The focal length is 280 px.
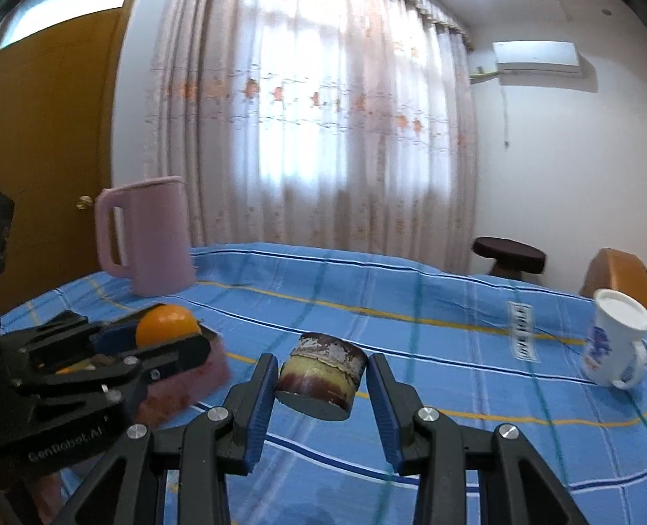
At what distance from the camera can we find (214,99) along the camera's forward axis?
0.94 metres

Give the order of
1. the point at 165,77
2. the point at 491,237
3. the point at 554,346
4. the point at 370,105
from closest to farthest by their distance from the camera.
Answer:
1. the point at 554,346
2. the point at 165,77
3. the point at 370,105
4. the point at 491,237

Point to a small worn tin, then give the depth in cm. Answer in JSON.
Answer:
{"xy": [321, 376], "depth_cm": 9.7}

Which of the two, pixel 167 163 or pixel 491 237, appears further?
pixel 491 237

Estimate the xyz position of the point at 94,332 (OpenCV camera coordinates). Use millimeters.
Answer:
(-137, 38, 121)

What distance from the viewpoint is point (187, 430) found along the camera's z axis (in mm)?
62

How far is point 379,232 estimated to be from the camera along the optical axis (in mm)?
1590

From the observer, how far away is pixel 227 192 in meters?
1.09

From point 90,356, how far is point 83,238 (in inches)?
43.56

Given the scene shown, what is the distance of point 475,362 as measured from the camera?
26.8 centimetres

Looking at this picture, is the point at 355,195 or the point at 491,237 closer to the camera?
the point at 355,195

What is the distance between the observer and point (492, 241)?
1.84m

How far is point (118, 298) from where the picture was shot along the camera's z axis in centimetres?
42.3

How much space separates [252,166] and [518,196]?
6.943ft

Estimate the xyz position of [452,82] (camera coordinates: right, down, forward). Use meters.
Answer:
(1.031, -1.484, 1.731)

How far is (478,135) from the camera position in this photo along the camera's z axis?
6.764 feet

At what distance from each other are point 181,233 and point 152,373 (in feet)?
1.41

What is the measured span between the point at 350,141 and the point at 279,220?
0.58 m
